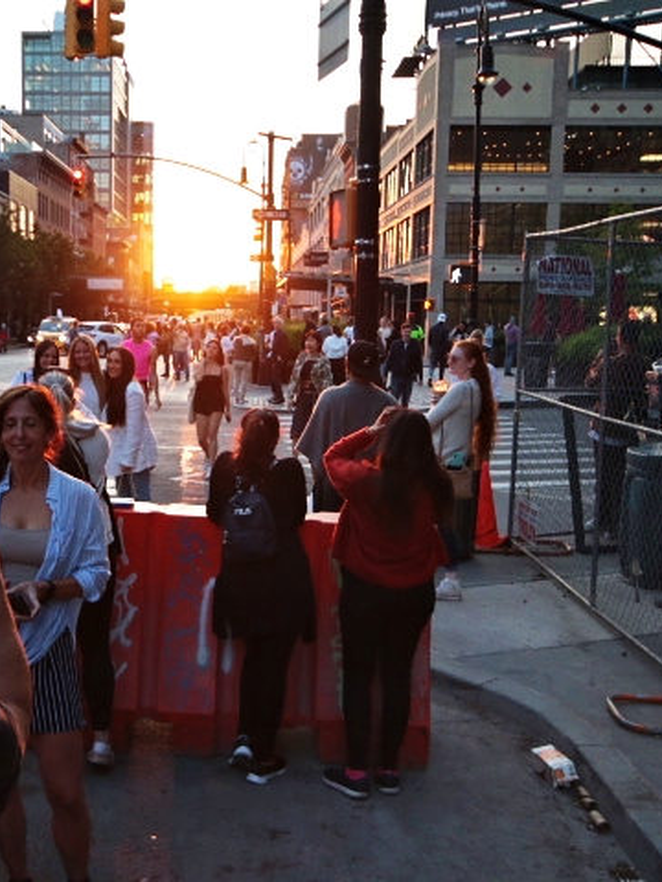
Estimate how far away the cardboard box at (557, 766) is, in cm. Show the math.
Opposite edges: (536, 746), (571, 785)
Actual size ≈ 25.0 cm
Apparent size = √((571 − 536)² + (785 − 746)²) = 52 px
Focal length ≈ 1050 px
Distance = focal length × actual size / apparent size = 1050 × 25.0 / 52 = 504.8 cm
